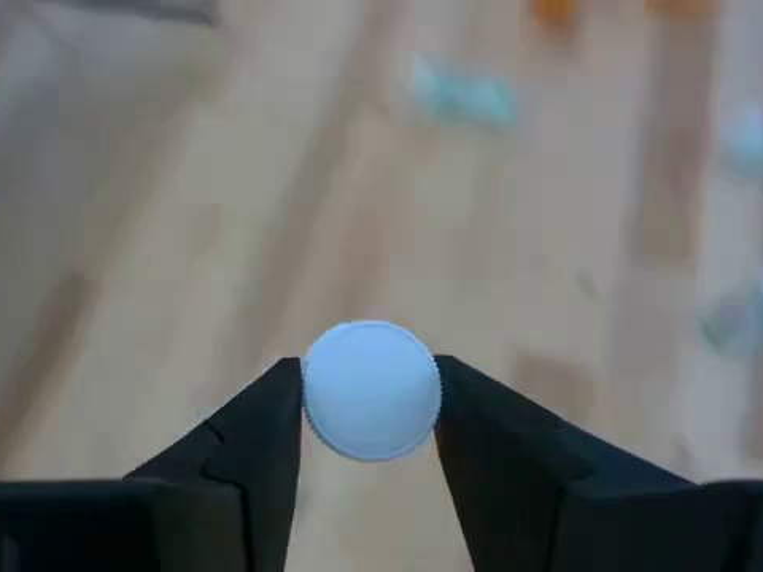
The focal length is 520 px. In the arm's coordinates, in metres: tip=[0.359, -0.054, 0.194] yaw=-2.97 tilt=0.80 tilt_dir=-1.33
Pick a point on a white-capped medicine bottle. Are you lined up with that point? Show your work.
White-capped medicine bottle: at (371, 390)
Going straight down, the gripper lands at: (366, 380)
Offset right in the image ≈ 0.001 m
Offset up in the image ≈ -0.005 m
Image right, in the arm's axes = (cos(yaw), sin(yaw)) = (cos(-2.97), sin(-2.97)) = (-0.985, -0.171)
Image up, in the arm's axes = (-sin(yaw), cos(yaw)) = (0.171, -0.985)
Move = offset right * image right + offset up * image up = 0.001 * (-0.985, -0.171) + (-0.005) * (0.171, -0.985) = (-0.002, 0.005) m
Goal = tip + move = (0.359, -0.054) + (-0.002, 0.005) = (0.357, -0.049) m
Length of the move = sqrt((-0.002)^2 + 0.005^2) = 0.005 m
Lined up (within 0.02 m)? 0.005 < 0.02, so yes
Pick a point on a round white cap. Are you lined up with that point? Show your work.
Round white cap: at (320, 396)
Going straight down, the gripper lands at: (366, 380)
Offset right in the image ≈ -0.008 m
Offset up in the image ≈ -0.007 m
Image right, in the arm's axes = (cos(yaw), sin(yaw)) = (cos(-2.97), sin(-2.97)) = (-0.985, -0.171)
Image up, in the arm's axes = (-sin(yaw), cos(yaw)) = (0.171, -0.985)
Move = offset right * image right + offset up * image up = -0.008 * (-0.985, -0.171) + (-0.007) * (0.171, -0.985) = (0.007, 0.008) m
Goal = tip + move = (0.359, -0.054) + (0.007, 0.008) = (0.366, -0.046) m
Length of the move = sqrt(0.007^2 + 0.008^2) = 0.011 m
Lined up (within 0.02 m)? 0.011 < 0.02, so yes
